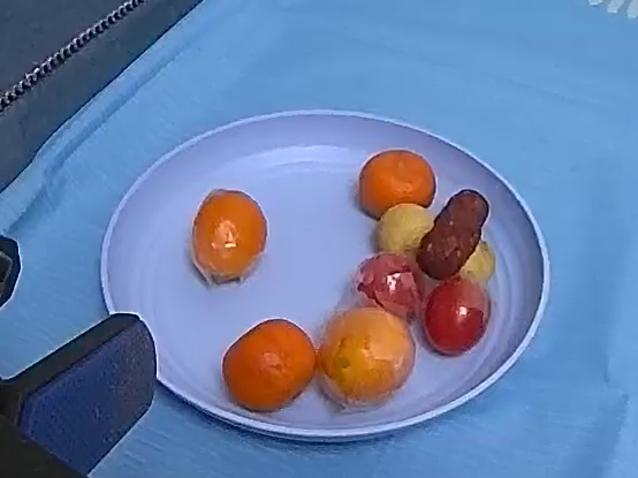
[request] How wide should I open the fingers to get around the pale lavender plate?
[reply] 199 millimeters
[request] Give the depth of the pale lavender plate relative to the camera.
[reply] 448 millimeters
